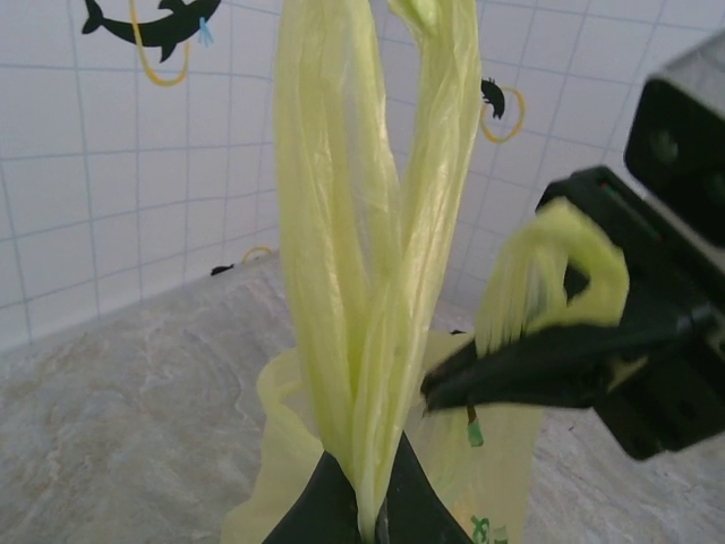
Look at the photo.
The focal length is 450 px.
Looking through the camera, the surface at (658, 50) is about 56 cm away.
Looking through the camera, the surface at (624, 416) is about 17 cm away.
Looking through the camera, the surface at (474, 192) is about 74 cm away.
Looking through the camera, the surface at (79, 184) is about 49 cm away.
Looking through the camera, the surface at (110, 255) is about 55 cm away.
